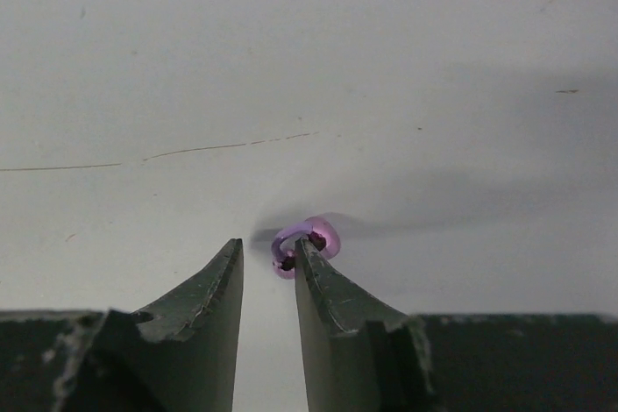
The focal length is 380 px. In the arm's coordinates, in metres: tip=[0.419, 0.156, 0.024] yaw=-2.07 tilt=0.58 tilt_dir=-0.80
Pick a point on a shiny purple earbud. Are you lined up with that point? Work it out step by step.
Shiny purple earbud: at (314, 227)
Spot straight below the gripper: (263, 235)
Gap right in the image ~ 0.021 m
Gap up in the image ~ 0.003 m
Image right, in the arm's axes = (cos(yaw), sin(yaw)) = (cos(-2.07), sin(-2.07)) = (-0.479, -0.878)
Image up, in the arm's axes = (-sin(yaw), cos(yaw)) = (0.878, -0.479)
Move = gap right * image right + gap up * image up = 0.021 * (-0.479, -0.878) + 0.003 * (0.878, -0.479) = (-0.007, -0.020) m
Target = tip + move = (0.419, 0.156) + (-0.007, -0.020) = (0.412, 0.136) m
Distance to move = sqrt((-0.007)**2 + (-0.020)**2) = 0.021 m
Lined up (within 0.02 m)? 0.021 >= 0.02, so no
